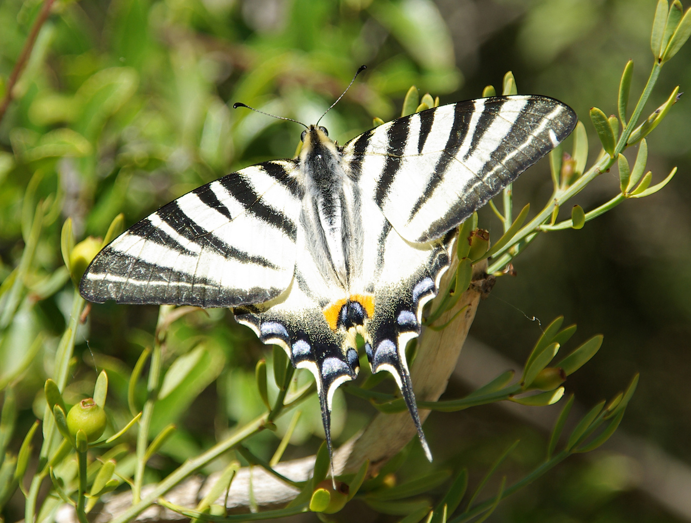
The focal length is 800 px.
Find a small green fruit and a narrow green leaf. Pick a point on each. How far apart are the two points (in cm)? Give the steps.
Small green fruit: at (87, 419), depth ≈ 9.9 cm
Narrow green leaf: at (410, 487), depth ≈ 11.1 cm
Gap across the image ≈ 4.3 cm
Depth gap = 11.1 − 9.9 = 1.2 cm
Distance = √(gap across the image² + depth gap²) = √(4.3² + 1.2²) = 4.5 cm
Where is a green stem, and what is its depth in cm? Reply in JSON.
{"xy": [576, 187], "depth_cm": 10.3}
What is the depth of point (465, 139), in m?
0.123
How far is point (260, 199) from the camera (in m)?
0.137
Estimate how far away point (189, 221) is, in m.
0.127
